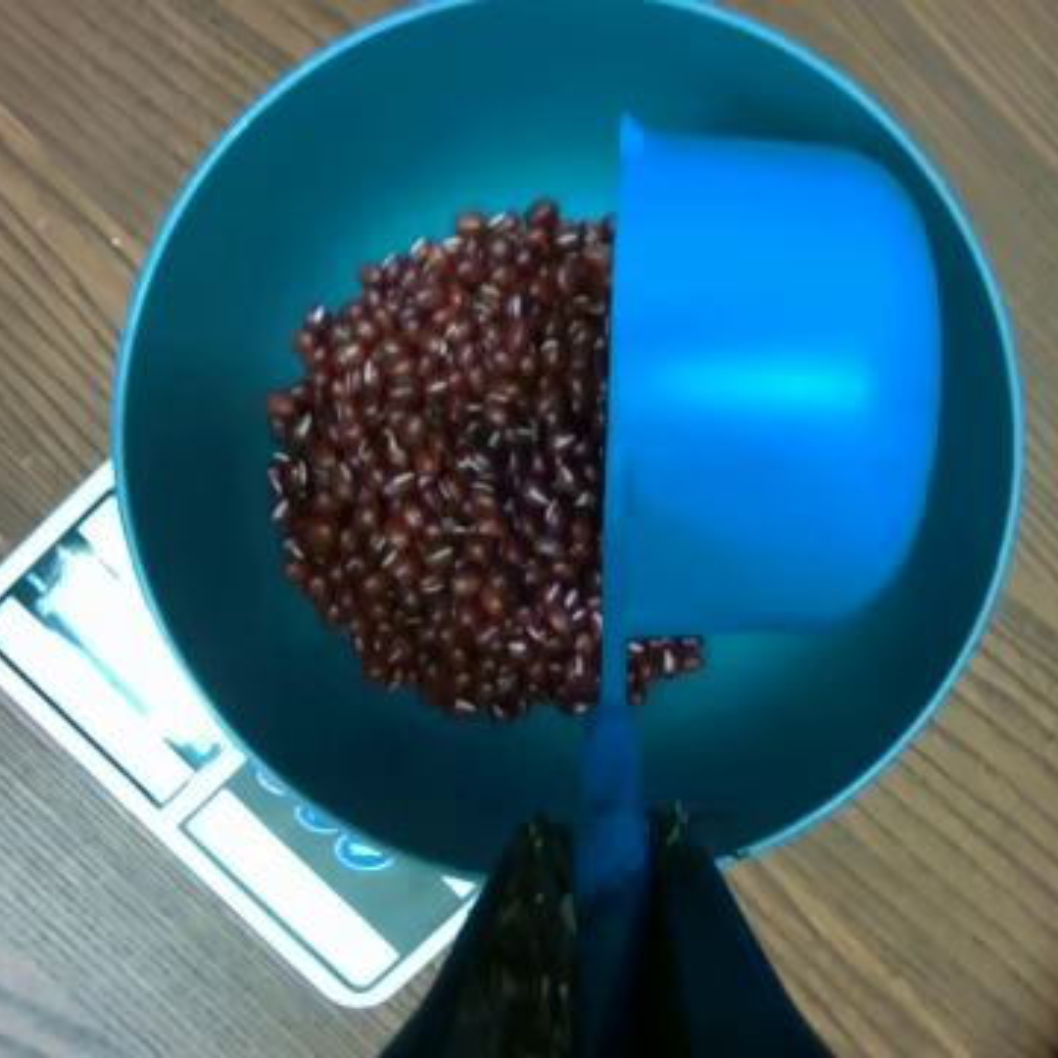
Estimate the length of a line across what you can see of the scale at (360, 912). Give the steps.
Real size ≈ 15.2 cm
Edges: (23, 542), (404, 982)
Apparent size = √((404 - 23)² + (982 - 542)²) = 582 px
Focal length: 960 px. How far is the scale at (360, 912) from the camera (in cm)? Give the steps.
Distance from the camera = focal length × real size / apparent size = 960 × 15.2 / 582 = 25.1 cm
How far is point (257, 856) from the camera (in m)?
0.251
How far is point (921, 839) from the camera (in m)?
0.290
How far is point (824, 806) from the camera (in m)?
0.178
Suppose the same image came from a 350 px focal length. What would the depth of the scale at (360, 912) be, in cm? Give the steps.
Distance from the camera = focal length × real size / apparent size = 350 × 15.2 / 582 = 9.1 cm
